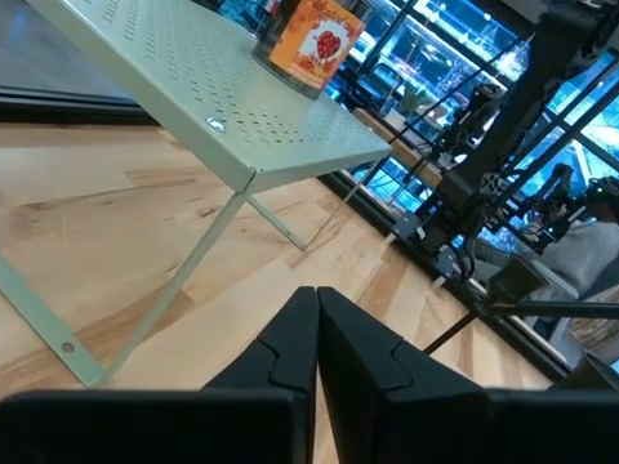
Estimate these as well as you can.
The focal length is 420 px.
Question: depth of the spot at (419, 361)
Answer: Roughly 2.7 in.

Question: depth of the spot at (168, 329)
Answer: Roughly 11.2 in.

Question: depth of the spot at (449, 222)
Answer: Roughly 28.0 in.

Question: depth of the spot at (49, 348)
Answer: Roughly 8.8 in.

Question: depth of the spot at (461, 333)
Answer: Roughly 23.7 in.

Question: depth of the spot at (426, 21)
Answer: Roughly 135.2 in.

